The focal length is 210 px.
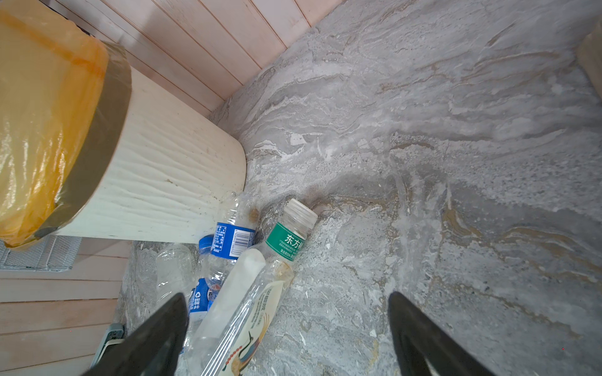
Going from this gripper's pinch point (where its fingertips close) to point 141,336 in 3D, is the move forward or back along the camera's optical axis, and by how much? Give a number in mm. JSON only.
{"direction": "back", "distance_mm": 25}

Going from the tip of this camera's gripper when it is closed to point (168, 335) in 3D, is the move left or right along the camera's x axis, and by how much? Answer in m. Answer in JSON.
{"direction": "left", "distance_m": 0.043}

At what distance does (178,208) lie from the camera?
1.005 ft

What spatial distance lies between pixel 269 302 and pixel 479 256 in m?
0.192

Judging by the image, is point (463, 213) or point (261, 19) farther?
point (261, 19)

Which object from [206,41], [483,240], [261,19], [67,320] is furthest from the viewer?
[67,320]

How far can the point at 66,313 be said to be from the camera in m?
0.601

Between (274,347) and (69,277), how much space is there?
0.735 metres

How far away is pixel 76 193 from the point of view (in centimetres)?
22.1

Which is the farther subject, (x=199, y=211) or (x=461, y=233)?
(x=199, y=211)

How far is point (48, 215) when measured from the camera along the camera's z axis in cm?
21.9

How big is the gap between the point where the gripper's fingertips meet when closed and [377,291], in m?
0.144

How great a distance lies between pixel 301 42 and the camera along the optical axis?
15.80 inches

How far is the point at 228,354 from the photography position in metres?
0.208

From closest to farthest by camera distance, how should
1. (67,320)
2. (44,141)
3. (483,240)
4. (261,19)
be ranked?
(483,240), (44,141), (261,19), (67,320)

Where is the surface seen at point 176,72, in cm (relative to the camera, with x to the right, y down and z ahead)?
(-27.5, -26.3, 52.5)

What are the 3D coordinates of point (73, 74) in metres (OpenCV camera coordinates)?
(-0.212, -0.104, 0.209)

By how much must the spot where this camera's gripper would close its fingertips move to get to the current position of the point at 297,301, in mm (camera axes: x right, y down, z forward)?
(14, 79, 156)

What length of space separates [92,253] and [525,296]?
960mm

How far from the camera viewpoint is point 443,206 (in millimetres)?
186

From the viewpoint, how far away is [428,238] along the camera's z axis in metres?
0.187

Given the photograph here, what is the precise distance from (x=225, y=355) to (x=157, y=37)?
1.854 ft

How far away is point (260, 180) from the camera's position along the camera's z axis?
360 millimetres

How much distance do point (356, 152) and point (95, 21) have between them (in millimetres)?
576

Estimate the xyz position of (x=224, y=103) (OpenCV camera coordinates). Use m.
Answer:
(-0.159, -0.198, 0.542)

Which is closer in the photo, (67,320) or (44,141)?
(44,141)

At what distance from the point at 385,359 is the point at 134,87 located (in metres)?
0.383
